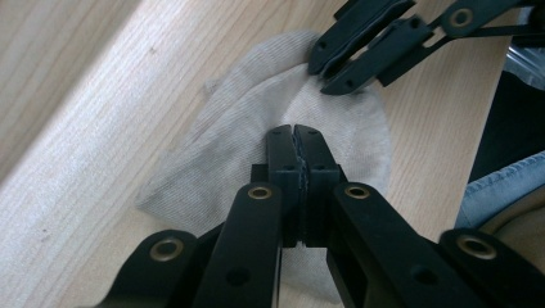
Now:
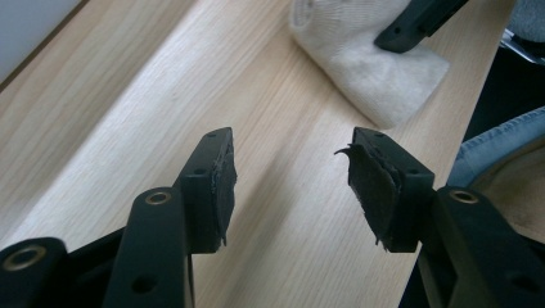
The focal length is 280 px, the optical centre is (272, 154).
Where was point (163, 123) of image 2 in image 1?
[28, 279]
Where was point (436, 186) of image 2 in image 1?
on the gripper
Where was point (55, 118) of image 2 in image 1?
out of view
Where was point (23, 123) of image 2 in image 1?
out of view
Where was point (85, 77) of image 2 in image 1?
out of view
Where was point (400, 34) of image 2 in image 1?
moved
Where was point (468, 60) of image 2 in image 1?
[466, 125]
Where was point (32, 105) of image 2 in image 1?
out of view
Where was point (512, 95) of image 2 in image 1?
[513, 131]
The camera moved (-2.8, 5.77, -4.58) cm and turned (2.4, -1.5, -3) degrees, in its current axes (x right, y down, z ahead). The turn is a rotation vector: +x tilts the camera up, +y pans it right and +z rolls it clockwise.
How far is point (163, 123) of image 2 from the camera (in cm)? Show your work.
In image 1: (28, 279)
Lens distortion: small
Corrected for the turn = (28, 279) rotated by (-2.4, 1.5, 3) degrees = (30, 277)
Disparity in y = 277 - 123 = 154 px
Pixels from centre = 277 - 154 = 123 px
Depth = (focal length * move down - pixels from centre * move ahead) / disparity = (280 * 5.77 - 123 * (-4.58)) / 154 = (1615.6 - (-563.34)) / 154 = 2178.94 / 154 = 14.1 cm
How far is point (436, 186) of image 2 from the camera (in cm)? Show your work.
In image 1: it moves with the camera, so can't triangulate
Depth by eye: about 15.9 cm
